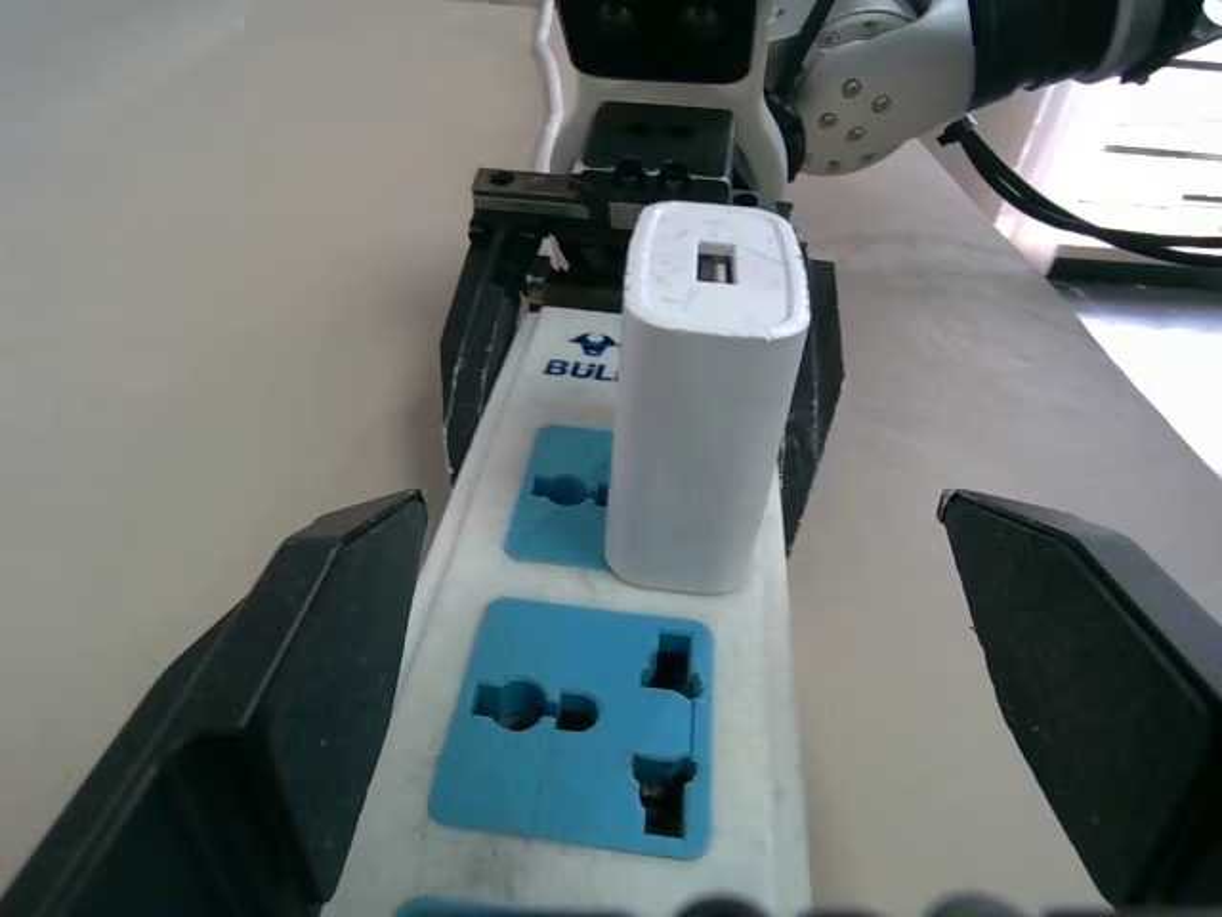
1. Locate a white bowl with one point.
not in view
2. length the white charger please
0.063 m
